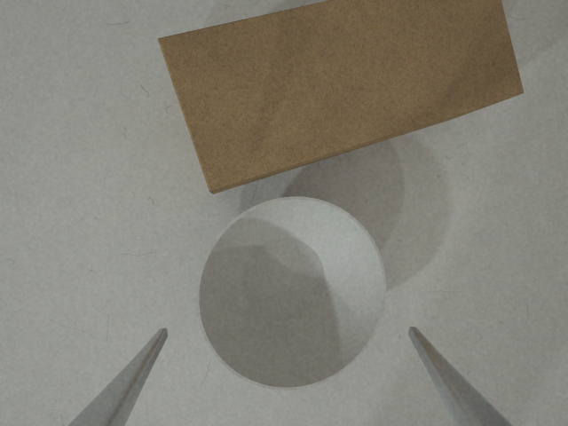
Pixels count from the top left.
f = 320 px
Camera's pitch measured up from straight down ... 11 degrees
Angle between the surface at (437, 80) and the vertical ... 90 degrees
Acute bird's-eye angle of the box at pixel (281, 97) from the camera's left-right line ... 18 degrees
